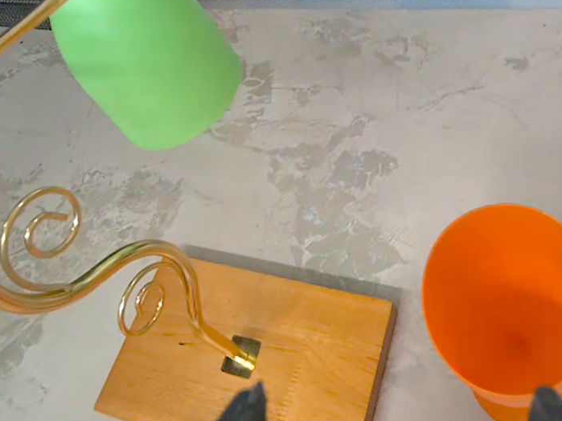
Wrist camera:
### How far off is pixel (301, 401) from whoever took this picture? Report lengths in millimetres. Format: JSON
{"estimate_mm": 416}

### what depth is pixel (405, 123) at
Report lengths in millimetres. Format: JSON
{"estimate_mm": 501}

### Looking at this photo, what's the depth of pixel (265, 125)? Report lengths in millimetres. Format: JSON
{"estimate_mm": 565}

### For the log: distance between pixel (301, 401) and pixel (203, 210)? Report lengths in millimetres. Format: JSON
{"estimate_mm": 205}

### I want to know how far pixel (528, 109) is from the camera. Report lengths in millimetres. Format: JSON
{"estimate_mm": 455}

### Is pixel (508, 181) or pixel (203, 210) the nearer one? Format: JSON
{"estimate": "pixel (508, 181)"}

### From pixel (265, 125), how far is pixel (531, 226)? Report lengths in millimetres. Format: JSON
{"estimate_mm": 347}

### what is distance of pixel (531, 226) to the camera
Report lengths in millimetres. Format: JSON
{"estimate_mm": 262}

